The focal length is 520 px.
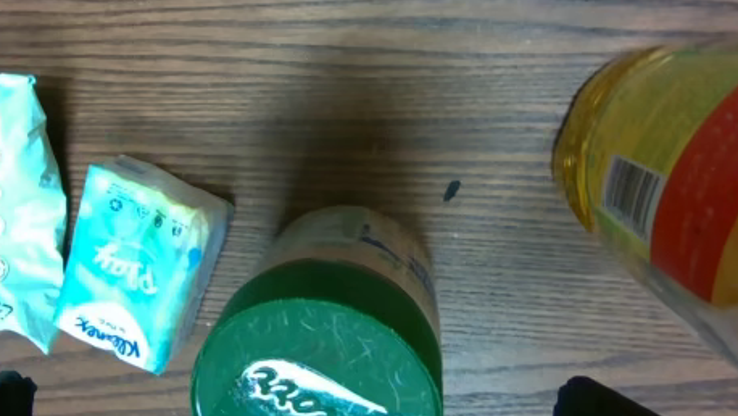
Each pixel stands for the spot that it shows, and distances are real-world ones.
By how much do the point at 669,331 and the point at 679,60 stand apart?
110mm

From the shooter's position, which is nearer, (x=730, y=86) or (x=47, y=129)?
(x=730, y=86)

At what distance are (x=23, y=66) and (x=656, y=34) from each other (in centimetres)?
23.3

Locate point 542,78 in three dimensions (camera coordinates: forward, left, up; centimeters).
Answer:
(18.6, -5.8, 4.4)

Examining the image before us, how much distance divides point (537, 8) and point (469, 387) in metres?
0.147

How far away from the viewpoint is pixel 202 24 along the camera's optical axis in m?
0.188

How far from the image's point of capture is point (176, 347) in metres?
0.208

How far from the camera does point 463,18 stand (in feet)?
0.599

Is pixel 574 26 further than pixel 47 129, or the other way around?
pixel 47 129

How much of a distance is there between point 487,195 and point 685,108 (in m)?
0.082

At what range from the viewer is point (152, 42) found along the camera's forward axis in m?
0.191

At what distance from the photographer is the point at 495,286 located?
20.8cm

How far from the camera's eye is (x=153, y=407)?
9.34 inches

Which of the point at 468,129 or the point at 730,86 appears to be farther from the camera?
the point at 468,129

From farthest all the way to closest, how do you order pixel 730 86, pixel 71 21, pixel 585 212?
pixel 71 21
pixel 585 212
pixel 730 86

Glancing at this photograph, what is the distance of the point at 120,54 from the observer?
193 millimetres

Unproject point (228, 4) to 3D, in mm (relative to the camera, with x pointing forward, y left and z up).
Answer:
(186, 51, 74)

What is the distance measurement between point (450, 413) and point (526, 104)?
0.425ft

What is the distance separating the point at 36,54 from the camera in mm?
194

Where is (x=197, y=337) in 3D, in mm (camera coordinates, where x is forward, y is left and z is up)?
(225, 76, -58)

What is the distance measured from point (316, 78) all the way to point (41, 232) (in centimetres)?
13.1

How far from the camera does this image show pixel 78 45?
193 mm

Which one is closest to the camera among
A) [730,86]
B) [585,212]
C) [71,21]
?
[730,86]
